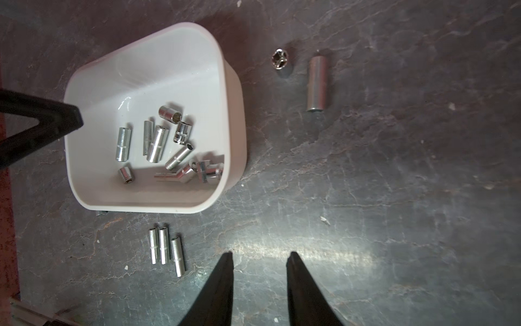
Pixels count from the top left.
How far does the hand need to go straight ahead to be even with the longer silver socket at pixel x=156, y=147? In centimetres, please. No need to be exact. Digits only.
18

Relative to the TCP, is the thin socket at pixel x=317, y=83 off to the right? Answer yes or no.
Yes

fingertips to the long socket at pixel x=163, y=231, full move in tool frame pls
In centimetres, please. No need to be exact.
left 14, down 12, forward 13

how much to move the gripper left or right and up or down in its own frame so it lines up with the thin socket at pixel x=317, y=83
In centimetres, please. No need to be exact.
right 6, up 7

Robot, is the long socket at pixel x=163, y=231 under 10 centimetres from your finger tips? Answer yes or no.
No

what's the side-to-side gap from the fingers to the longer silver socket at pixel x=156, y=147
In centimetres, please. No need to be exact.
left 15

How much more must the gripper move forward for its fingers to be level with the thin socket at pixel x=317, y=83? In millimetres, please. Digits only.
122

